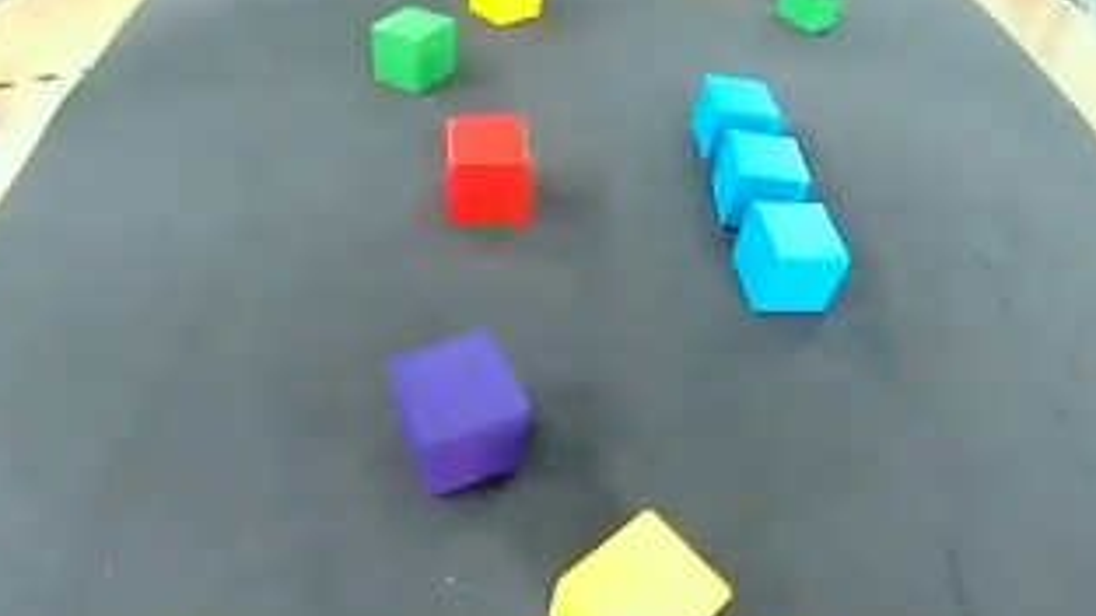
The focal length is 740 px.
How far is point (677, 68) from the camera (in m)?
0.355
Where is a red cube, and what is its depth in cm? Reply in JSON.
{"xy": [488, 148], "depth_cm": 25.6}
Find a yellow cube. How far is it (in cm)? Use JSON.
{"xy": [646, 593], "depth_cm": 16.5}
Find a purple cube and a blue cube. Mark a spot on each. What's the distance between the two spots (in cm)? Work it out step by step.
Purple cube: at (467, 411), depth: about 19.1 cm
Blue cube: at (793, 260), depth: about 23.6 cm
Offset in the image plane: about 11.7 cm
Depth offset = 23.6 - 19.1 = 4.5 cm
Straight-line distance = sqrt(offset in the image plane^2 + depth offset^2) = sqrt(11.7^2 + 4.5^2) = 12.5 cm
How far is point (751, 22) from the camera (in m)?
0.400
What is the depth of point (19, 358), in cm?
23.0
